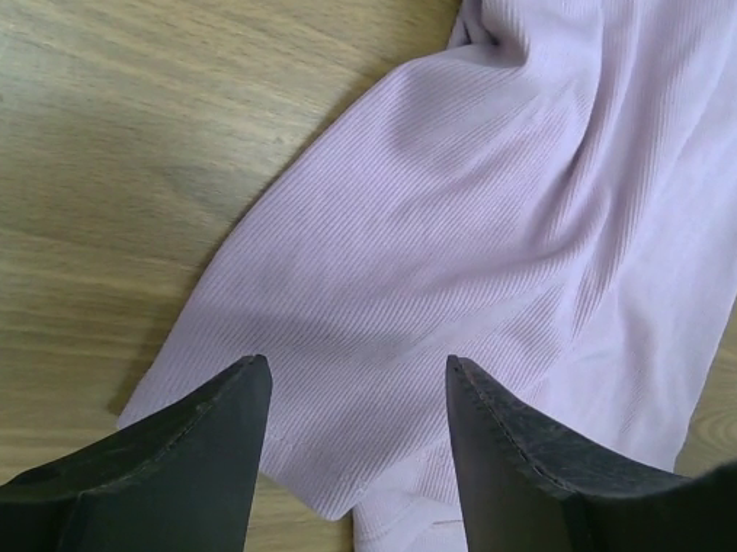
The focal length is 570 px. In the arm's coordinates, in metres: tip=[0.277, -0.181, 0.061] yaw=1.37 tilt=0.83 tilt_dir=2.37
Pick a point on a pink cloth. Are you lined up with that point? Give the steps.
Pink cloth: at (541, 205)
Where the gripper would land if it went straight down: (285, 327)
Gap right in the image ≈ 0.097 m
Gap up in the image ≈ 0.038 m
Image right, in the arm's axes = (cos(yaw), sin(yaw)) = (cos(1.37), sin(1.37)) = (0.199, 0.980)
Image up, in the arm's axes = (-sin(yaw), cos(yaw)) = (-0.980, 0.199)
Move = gap right × image right + gap up × image up = 0.097 × (0.199, 0.980) + 0.038 × (-0.980, 0.199) = (-0.018, 0.103) m
Target = tip + move = (0.277, -0.181) + (-0.018, 0.103) = (0.259, -0.078) m
Distance to move = √((-0.018)² + 0.103²) = 0.105 m
Lined up (within 0.02 m)? 0.105 ≥ 0.02, so no
